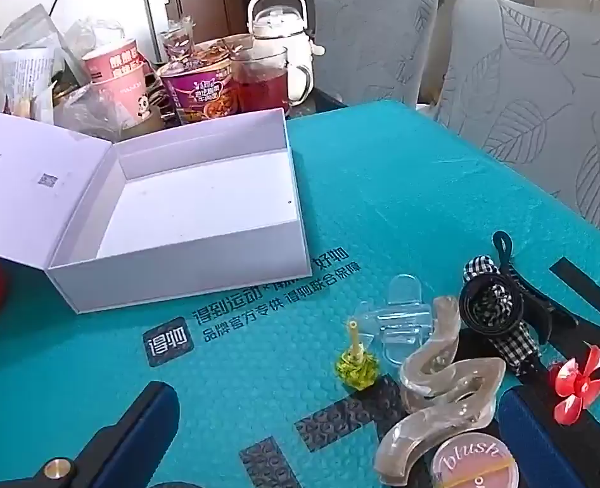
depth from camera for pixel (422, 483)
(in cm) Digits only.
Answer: 18.2
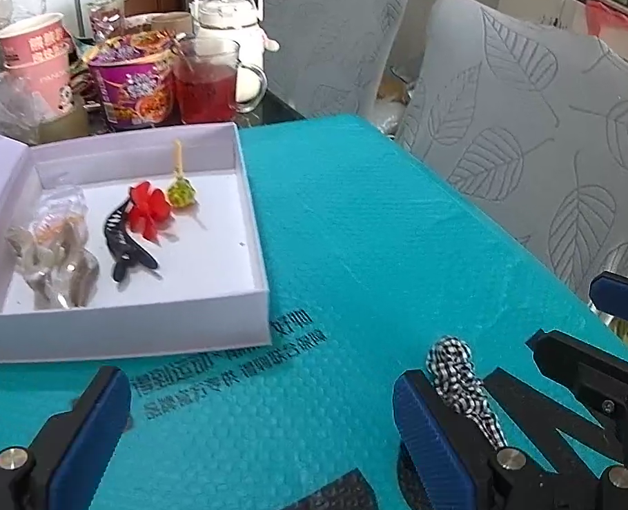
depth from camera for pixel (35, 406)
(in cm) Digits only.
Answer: 23.1
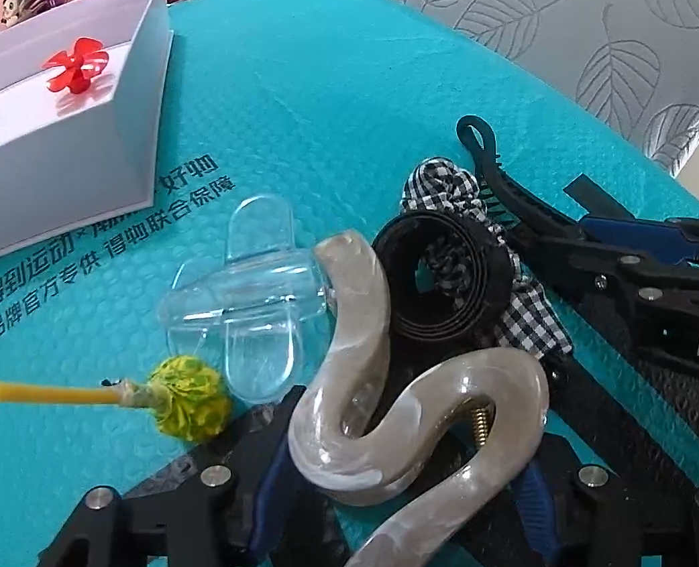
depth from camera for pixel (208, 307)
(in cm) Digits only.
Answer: 13.1
